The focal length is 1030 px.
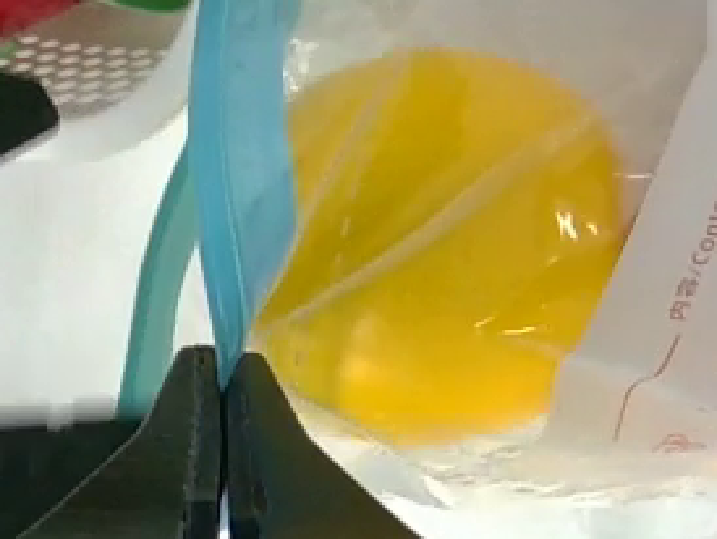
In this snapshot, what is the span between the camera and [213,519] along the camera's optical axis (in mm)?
88

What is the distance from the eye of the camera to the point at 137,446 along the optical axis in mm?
103

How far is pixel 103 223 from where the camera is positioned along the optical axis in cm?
39.2

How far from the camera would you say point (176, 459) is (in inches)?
3.92

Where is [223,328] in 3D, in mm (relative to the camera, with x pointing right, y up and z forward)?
(-17, -8, 131)

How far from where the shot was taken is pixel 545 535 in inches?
12.77

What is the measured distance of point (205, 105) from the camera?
134mm

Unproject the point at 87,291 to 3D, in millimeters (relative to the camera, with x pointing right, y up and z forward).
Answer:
(-110, -9, 409)

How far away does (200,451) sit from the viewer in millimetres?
102

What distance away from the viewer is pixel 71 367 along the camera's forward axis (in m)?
0.43

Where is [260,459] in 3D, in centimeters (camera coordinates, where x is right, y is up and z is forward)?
(-1.0, -1.9, 10.1)

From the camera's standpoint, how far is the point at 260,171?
14.0 cm
